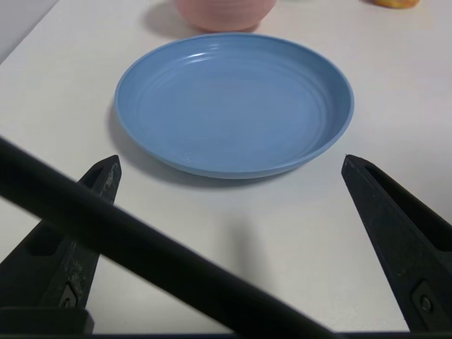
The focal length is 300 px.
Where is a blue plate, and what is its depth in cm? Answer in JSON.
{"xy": [233, 103], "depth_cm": 28.5}
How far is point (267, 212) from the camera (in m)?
0.210
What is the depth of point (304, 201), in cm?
21.5
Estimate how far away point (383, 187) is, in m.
0.101
